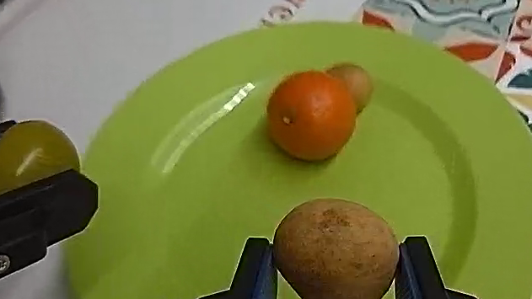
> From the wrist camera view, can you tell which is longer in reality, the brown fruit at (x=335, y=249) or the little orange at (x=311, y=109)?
little orange
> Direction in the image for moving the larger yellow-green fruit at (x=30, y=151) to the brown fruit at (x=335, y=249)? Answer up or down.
down
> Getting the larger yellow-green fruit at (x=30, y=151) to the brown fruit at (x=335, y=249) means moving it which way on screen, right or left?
right
